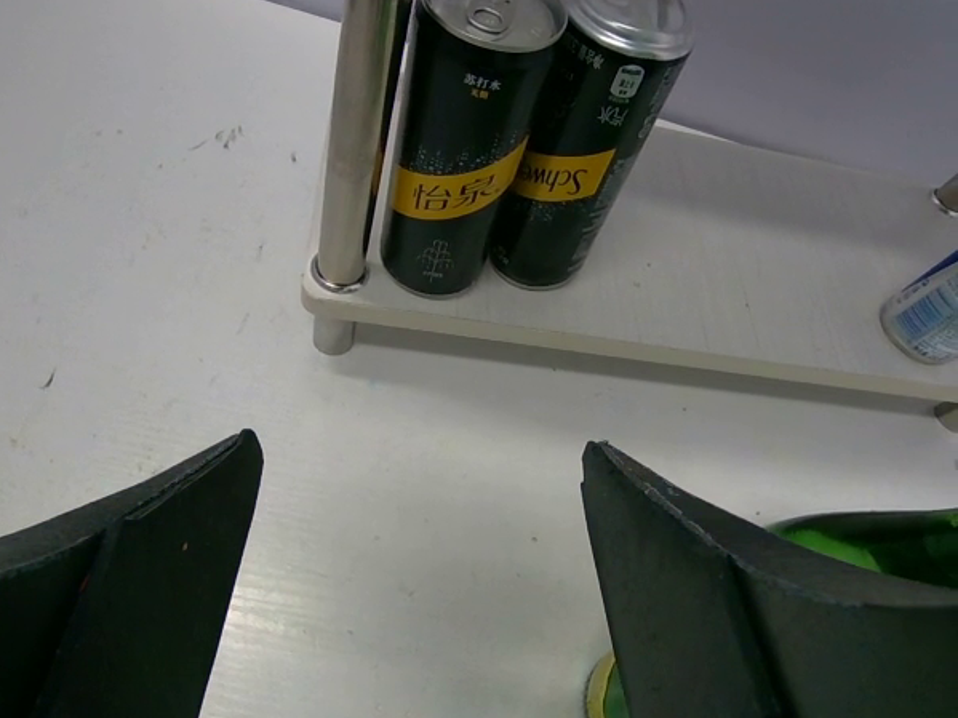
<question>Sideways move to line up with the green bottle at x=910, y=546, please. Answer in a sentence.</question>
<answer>The lateral offset of the green bottle at x=910, y=546 from the gripper fingertips is 180mm to the right.</answer>
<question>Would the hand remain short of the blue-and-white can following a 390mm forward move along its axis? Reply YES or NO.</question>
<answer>NO</answer>
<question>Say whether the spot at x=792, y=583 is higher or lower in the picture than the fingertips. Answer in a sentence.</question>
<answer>The spot at x=792, y=583 is lower in the picture.</answer>
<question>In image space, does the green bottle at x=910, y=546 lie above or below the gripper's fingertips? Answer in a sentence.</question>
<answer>In the image, the green bottle at x=910, y=546 is below the gripper's fingertips.</answer>
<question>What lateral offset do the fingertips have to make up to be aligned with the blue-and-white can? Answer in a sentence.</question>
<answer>To line the gripper up with the blue-and-white can, it needs to move 292mm to the right.</answer>
